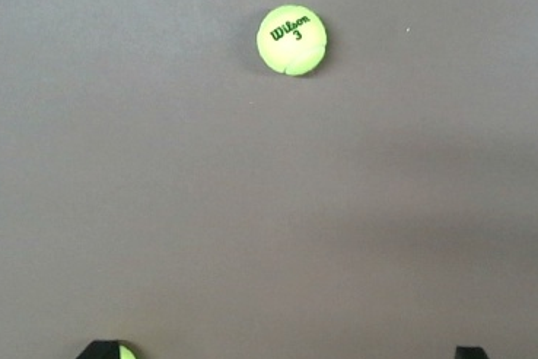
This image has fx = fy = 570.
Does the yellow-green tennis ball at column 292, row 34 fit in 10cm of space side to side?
yes
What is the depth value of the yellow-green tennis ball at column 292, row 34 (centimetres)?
54.1cm
